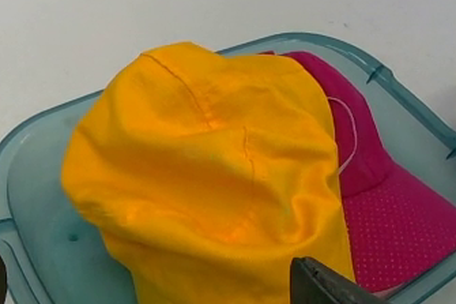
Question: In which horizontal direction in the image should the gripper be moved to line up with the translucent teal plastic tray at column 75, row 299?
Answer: left

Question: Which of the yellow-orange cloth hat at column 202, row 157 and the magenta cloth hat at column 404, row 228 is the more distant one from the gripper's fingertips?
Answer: magenta cloth hat

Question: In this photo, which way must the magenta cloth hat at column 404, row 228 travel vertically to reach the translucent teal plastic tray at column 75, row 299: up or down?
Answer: down

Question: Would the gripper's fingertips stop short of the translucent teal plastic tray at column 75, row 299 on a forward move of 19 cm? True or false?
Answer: False

